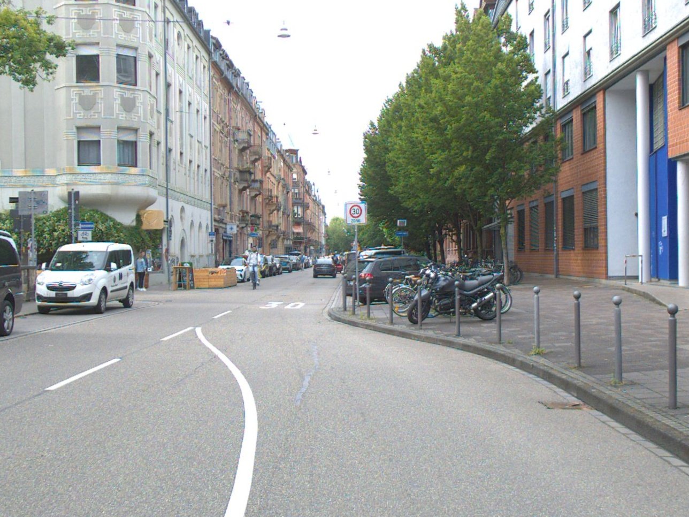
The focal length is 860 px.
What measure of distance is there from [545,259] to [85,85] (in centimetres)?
2346

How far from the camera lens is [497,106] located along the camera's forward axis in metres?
33.1

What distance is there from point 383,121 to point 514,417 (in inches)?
1981

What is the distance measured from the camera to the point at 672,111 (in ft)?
84.9

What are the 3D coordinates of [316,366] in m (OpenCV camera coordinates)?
(-0.41, 1.49, 12.53)

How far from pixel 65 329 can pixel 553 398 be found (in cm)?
1233

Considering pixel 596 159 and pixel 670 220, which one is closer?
pixel 670 220

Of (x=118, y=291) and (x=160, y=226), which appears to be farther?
(x=160, y=226)

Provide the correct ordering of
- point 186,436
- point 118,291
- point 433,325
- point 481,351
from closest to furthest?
1. point 186,436
2. point 481,351
3. point 433,325
4. point 118,291

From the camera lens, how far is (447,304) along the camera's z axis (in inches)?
717

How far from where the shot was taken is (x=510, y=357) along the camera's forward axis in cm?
1303

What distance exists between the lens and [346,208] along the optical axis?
989 inches

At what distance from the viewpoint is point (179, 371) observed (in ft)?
38.7

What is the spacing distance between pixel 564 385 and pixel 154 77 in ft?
117

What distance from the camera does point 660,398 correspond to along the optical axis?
345 inches

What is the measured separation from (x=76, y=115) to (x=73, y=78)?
1.64 metres

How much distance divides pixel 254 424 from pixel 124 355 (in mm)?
6038

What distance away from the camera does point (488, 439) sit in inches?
294

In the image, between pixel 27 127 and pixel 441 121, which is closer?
pixel 441 121

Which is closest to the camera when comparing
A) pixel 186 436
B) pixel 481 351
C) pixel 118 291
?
pixel 186 436

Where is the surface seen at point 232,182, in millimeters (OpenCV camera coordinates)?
(-9637, -6253, 74424)

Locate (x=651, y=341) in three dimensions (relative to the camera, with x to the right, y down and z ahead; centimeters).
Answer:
(476, 122, 1349)

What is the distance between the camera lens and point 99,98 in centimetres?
3947
